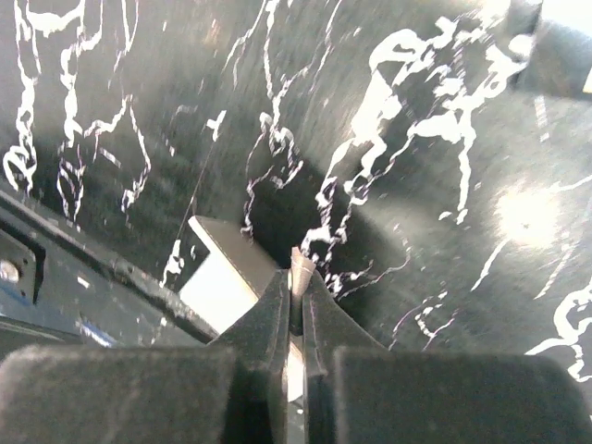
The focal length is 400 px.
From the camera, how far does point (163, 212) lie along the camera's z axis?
258 millimetres

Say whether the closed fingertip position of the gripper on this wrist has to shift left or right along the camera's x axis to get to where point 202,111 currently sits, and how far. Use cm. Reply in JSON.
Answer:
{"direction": "left", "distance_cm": 5.1}

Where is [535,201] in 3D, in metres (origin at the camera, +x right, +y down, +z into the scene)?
(0.108, -0.009, 0.178)

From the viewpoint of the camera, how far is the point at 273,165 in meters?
0.216

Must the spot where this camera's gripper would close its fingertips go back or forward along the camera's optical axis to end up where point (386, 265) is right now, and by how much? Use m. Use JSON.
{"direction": "forward", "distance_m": 0.069}

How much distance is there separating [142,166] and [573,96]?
22.3 centimetres

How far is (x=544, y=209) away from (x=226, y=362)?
185 mm

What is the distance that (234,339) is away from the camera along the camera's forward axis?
0.083 meters

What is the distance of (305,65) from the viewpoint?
188 millimetres

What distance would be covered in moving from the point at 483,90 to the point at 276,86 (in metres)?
0.094

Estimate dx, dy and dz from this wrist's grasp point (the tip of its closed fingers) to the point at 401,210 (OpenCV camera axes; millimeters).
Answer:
(53, -26, 52)

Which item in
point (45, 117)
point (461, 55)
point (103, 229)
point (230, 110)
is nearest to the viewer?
point (461, 55)

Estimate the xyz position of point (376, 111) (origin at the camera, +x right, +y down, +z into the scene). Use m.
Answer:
(0.037, -0.051, 0.186)

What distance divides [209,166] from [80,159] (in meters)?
0.098

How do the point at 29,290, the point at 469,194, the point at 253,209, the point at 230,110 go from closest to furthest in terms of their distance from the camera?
the point at 469,194, the point at 230,110, the point at 253,209, the point at 29,290

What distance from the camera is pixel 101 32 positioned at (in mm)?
218

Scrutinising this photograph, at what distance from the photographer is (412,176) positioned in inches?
7.58

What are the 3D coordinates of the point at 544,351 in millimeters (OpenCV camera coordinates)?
(131, 69, 207)

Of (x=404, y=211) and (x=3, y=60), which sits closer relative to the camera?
(x=404, y=211)

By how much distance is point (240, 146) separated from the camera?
21.8cm

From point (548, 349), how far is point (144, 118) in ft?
0.834

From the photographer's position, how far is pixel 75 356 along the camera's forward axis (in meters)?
0.034

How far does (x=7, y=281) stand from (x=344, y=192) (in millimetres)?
319

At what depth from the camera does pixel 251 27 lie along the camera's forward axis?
0.621 ft

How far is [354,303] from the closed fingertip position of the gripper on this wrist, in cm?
9.8
